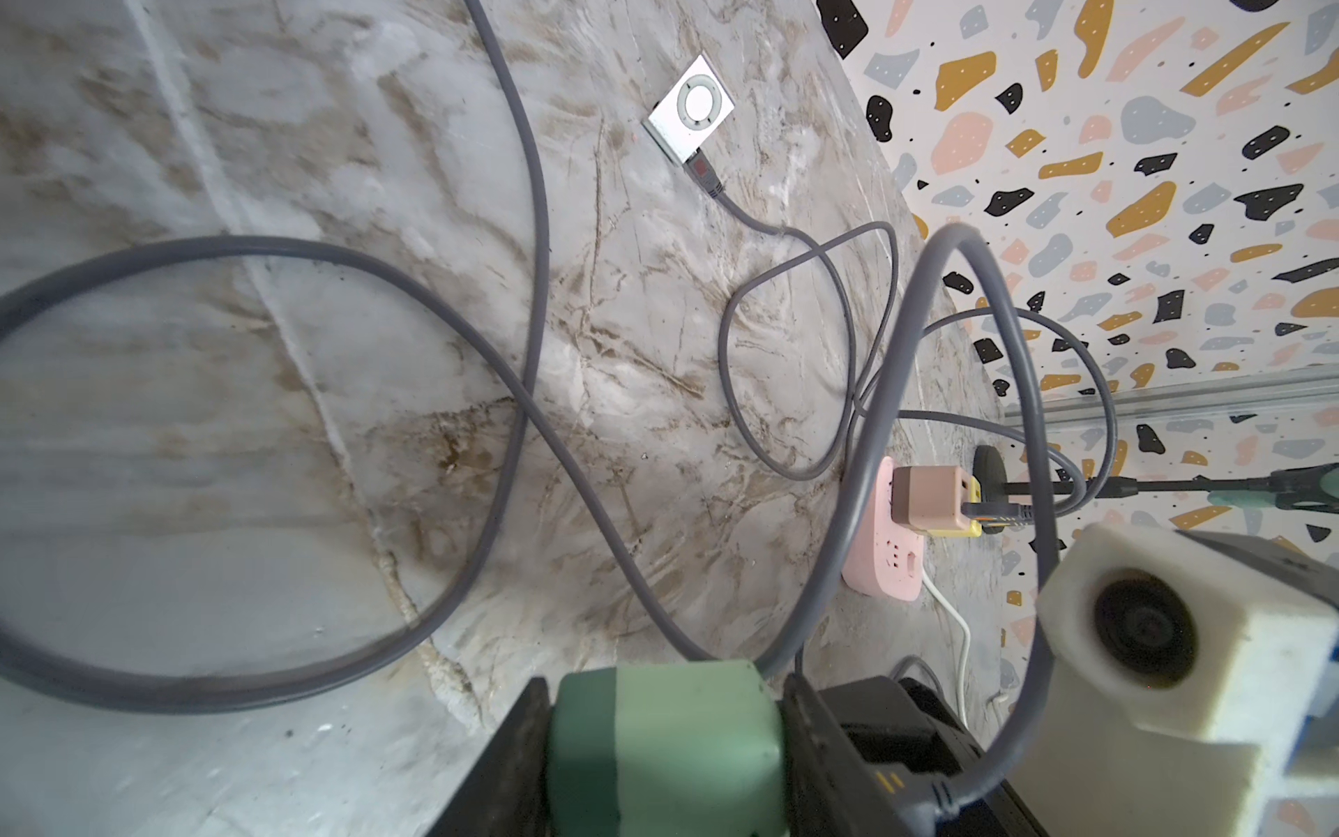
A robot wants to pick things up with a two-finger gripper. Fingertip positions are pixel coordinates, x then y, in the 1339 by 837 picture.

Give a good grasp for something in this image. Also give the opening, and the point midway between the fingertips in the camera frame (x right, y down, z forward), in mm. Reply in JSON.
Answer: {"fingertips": [[642, 77], [729, 182]], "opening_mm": 72, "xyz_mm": [16, -154, 257]}

